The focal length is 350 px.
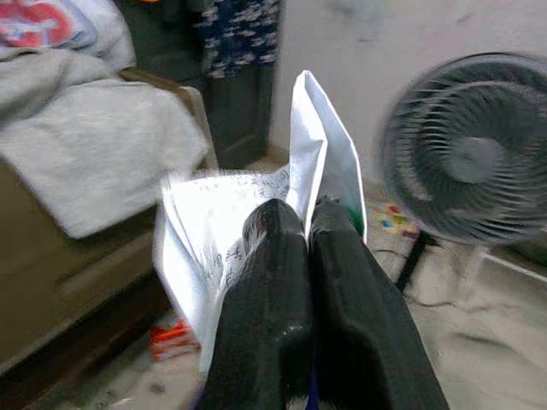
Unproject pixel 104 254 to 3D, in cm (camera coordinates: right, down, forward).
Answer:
(-19.5, 6.3, 39.8)

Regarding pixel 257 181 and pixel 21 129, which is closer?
pixel 257 181

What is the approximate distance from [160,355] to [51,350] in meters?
0.535

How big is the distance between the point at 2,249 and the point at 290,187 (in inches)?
13.15

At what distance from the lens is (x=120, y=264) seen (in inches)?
16.42

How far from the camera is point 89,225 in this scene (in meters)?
0.347

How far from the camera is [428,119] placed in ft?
1.608

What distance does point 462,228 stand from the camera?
19.81 inches

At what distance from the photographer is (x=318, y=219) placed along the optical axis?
0.087m

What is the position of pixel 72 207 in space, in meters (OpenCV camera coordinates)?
(-0.198, 0.008, 0.340)

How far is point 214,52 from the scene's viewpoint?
1010 millimetres

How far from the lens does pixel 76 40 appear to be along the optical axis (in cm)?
42.7

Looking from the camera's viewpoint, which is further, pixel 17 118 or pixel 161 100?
pixel 161 100

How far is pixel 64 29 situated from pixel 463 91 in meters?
0.508

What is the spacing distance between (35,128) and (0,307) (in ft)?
0.573

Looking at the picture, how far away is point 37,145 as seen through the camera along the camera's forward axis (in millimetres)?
325

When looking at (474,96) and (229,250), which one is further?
(474,96)

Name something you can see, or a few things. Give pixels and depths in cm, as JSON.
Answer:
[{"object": "paper", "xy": [316, 145], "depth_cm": 10.9}]
